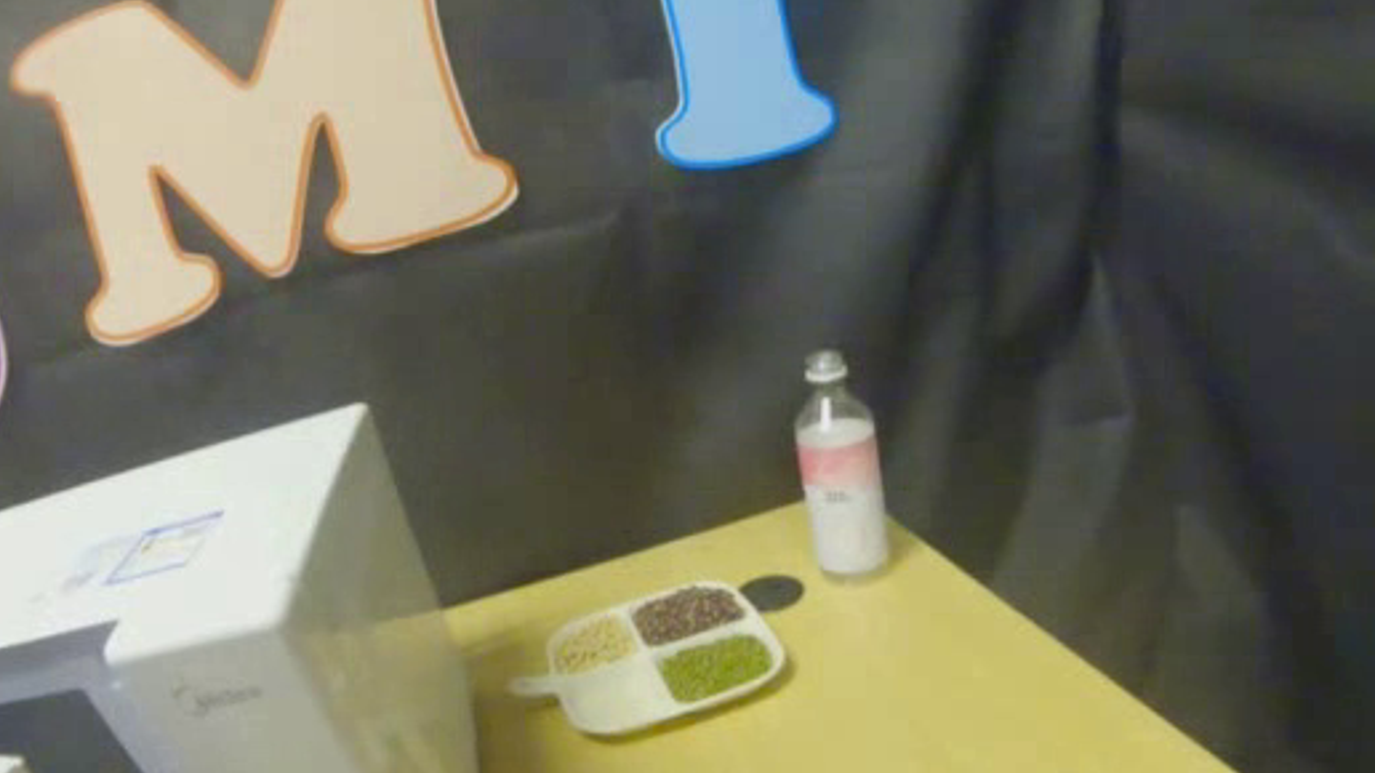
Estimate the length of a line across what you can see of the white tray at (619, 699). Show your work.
True size ≈ 16.8 cm
Edges: (542, 697), (767, 622)
Size in pixels = √((767 - 542)² + (697 - 622)²) = 237 px
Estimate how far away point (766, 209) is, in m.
0.674
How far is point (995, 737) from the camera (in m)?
0.442
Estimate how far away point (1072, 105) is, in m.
0.681
